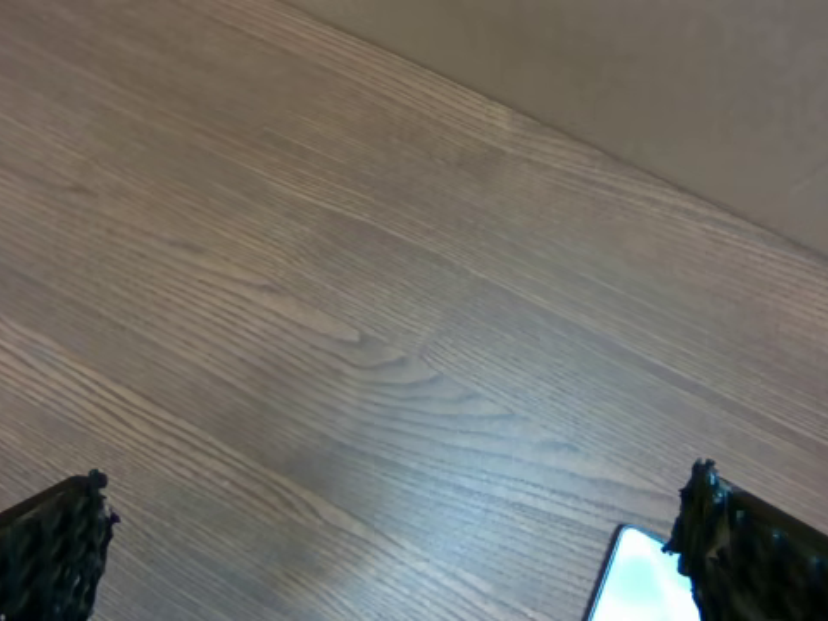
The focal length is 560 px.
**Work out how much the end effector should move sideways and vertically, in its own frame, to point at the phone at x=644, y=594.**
Right by 7.5 in, down by 11.0 in.

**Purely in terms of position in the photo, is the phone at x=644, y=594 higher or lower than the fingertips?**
Lower.

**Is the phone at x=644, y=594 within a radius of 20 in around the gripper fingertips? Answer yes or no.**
Yes.

